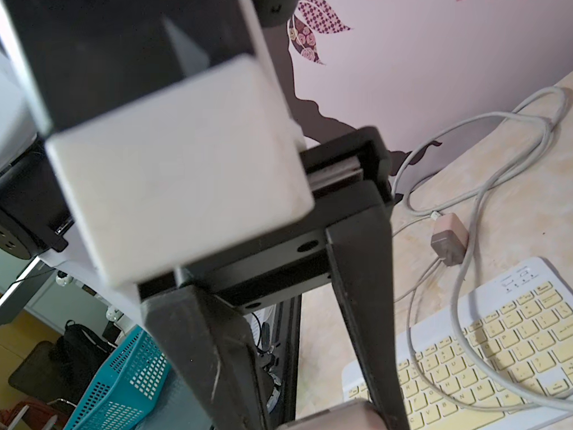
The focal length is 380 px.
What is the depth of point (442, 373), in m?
0.371
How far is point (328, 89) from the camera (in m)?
0.614
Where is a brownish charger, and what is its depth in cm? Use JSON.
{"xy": [449, 242], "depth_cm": 43.6}
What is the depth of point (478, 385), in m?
0.336
